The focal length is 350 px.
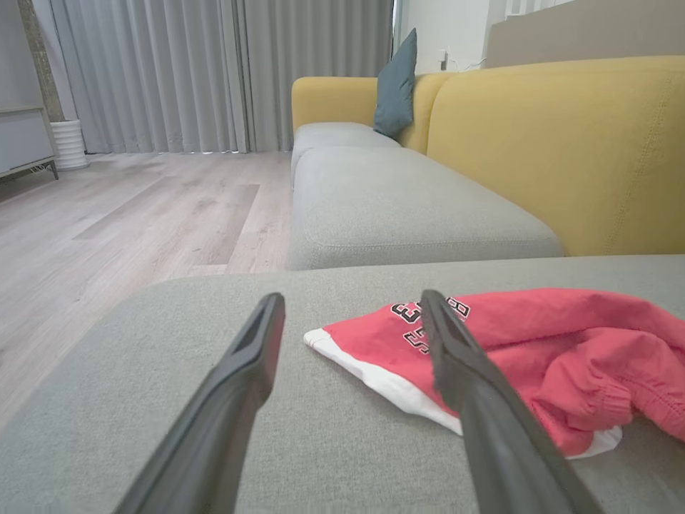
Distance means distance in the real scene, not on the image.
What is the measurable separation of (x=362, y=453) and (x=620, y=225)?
0.70 m

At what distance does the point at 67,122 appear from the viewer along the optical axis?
106.20 inches

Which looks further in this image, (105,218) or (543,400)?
(105,218)

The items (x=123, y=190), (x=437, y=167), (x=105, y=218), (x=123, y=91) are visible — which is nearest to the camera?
(x=437, y=167)

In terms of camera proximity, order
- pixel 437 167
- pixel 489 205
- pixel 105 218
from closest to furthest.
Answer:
pixel 489 205 < pixel 437 167 < pixel 105 218

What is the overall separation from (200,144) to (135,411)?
3.76 m

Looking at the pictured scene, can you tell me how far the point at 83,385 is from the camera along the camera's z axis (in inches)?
11.85

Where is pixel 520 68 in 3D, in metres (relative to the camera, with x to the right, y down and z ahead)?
(0.535, -0.565, 1.040)

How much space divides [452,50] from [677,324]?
230.0 centimetres

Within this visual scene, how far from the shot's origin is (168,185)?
7.743ft

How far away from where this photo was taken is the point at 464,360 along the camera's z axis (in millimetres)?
75

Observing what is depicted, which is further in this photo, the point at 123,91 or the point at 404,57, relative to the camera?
the point at 123,91

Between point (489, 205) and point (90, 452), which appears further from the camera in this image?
point (489, 205)

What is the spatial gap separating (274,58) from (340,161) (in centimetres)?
273.3

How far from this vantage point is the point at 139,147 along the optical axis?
11.616 feet

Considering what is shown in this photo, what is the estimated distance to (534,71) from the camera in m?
0.94

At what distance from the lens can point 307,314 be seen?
377 mm

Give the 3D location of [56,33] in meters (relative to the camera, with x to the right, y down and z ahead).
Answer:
(-2.528, -1.974, 3.062)

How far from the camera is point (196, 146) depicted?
3.59 metres

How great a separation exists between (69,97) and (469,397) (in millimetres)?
4324

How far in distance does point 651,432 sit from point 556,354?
8.7 centimetres

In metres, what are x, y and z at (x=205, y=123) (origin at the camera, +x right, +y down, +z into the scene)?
(-1.345, -1.321, 3.503)

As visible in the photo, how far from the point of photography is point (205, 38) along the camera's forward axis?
3.22m
